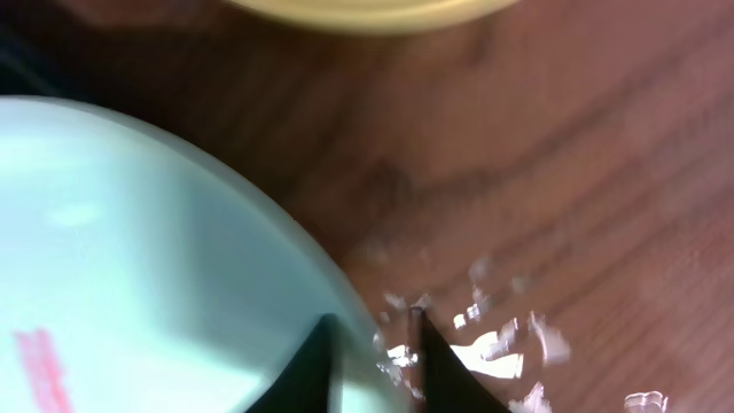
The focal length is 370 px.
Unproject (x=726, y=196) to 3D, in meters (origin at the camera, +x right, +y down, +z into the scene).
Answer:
(0.128, -0.003, 0.131)

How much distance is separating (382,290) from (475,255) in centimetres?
3.5

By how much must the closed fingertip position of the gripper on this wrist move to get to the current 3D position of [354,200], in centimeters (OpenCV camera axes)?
(-0.3, -3.6, 3.3)

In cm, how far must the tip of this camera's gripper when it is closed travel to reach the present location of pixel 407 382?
5.7

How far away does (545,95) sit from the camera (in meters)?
0.124

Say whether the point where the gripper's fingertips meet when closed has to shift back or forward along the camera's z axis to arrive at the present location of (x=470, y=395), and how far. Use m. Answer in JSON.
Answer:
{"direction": "back", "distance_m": 0.038}

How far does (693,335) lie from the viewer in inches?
5.42

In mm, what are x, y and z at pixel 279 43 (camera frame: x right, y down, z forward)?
(-27, -52, 120)

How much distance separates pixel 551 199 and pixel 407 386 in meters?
0.086

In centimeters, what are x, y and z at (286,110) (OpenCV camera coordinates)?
(-2.6, -3.1, 12.3)

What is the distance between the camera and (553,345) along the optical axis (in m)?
0.138

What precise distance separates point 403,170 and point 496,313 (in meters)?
0.063

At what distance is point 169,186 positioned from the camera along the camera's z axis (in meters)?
0.118

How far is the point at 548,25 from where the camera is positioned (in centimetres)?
12.1

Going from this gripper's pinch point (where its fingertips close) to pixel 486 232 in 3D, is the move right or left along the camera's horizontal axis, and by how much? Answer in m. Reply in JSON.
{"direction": "right", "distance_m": 0.044}

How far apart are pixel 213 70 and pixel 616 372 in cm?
18.1

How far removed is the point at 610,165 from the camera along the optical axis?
0.128 metres

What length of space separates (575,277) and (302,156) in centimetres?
10.6

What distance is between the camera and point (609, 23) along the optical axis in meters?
0.121

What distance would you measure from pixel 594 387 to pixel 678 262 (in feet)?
0.183

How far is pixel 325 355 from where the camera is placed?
0.249 ft

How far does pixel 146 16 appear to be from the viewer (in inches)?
4.66
